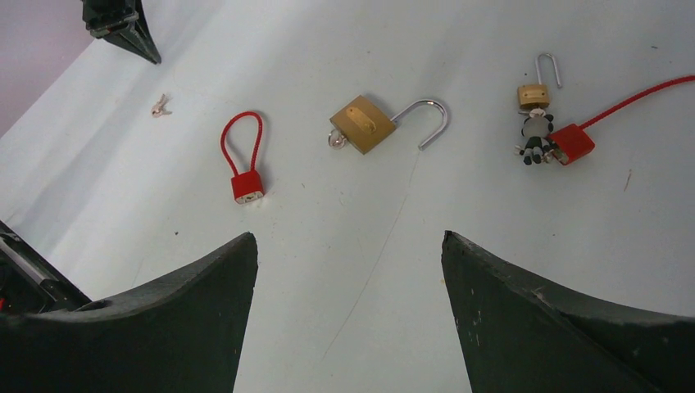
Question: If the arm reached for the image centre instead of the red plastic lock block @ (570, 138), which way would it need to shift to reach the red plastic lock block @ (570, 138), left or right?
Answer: right

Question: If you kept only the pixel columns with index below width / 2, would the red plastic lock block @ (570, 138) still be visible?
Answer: no

